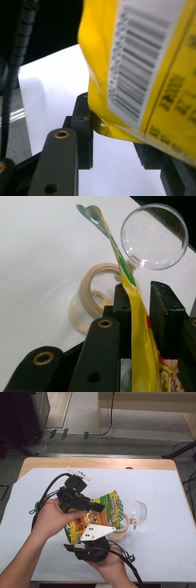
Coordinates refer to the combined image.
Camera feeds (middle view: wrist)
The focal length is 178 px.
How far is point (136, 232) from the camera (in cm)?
21.2
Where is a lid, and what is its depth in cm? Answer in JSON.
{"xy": [154, 235], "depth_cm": 20.9}
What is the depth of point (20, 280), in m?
0.269
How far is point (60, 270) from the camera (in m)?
0.302
